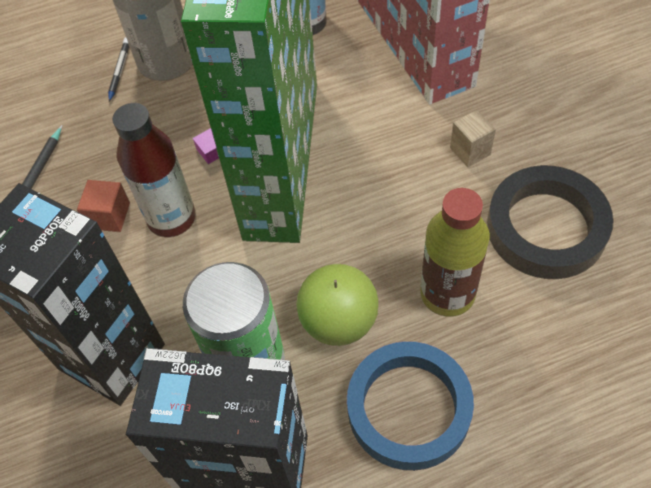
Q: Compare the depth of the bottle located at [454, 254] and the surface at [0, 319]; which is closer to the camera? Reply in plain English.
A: The bottle located at [454, 254] is in front.
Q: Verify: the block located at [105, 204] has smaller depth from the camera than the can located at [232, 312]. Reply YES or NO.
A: NO.
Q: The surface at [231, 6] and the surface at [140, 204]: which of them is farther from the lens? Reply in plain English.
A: The surface at [140, 204] is more distant.
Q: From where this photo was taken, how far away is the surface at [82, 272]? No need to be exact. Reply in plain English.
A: 0.55 m.
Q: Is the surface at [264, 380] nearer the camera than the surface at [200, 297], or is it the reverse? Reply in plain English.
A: The surface at [264, 380] sits closer.
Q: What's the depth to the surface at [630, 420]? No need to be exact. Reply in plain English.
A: I'd estimate 0.65 m.
